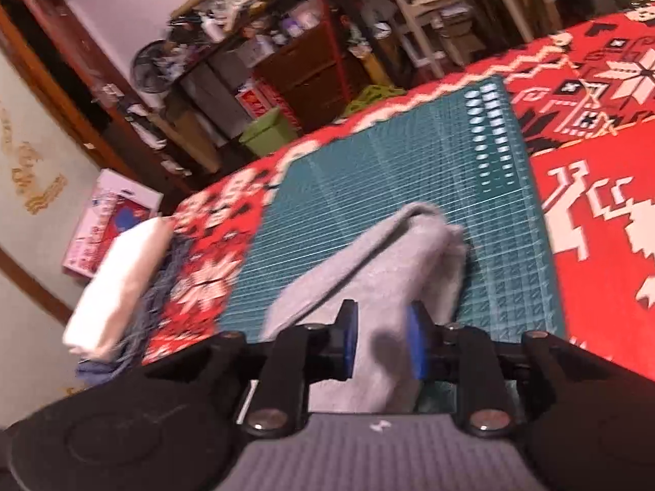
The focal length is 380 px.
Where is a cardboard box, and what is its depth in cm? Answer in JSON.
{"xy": [120, 202], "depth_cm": 146.2}
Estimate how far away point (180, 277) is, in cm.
46.2
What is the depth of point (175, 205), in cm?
187.1
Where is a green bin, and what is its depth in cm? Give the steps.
Location: (270, 131)
Opposite edges: (246, 146), (288, 121)
Size in the image = √((288 - 246)² + (146 - 121)²) = 49 px
Real size ≈ 25.1 cm
Distance from the camera = focal length × real size / size in the image = 380 × 25.1 / 49 = 194.7 cm
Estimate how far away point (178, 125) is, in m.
2.446
